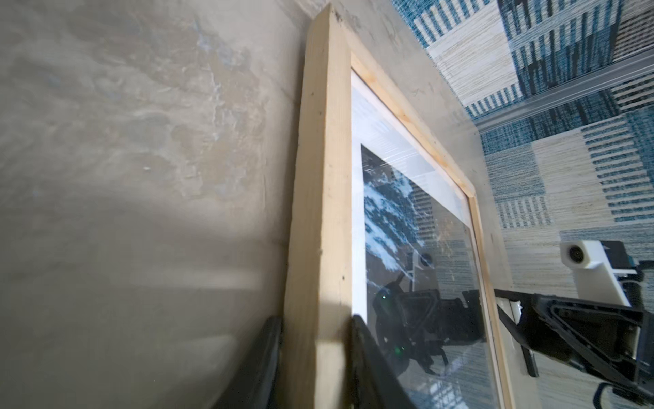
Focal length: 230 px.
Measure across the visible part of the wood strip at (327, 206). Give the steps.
Actual span: about 2.8 cm
Edges: (292, 205), (350, 208)
Apparent span = sqrt((350 - 292)^2 + (208 - 205)^2) = 58 px
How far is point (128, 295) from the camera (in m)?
0.071
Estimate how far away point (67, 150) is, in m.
0.069
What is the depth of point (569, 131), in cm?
54.4
